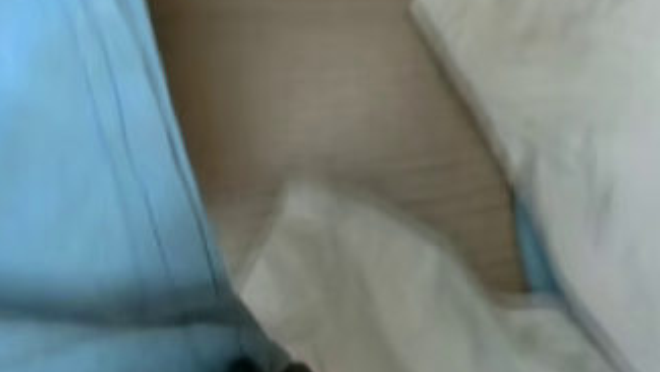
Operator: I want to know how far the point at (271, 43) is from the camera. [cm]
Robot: 37.7 cm
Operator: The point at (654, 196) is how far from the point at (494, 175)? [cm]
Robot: 8.0 cm
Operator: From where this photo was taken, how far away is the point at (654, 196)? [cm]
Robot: 33.8 cm
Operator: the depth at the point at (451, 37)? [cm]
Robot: 36.4 cm
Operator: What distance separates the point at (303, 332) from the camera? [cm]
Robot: 37.6 cm
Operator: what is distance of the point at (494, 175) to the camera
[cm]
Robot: 38.1 cm
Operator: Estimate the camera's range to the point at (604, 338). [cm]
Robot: 34.7 cm
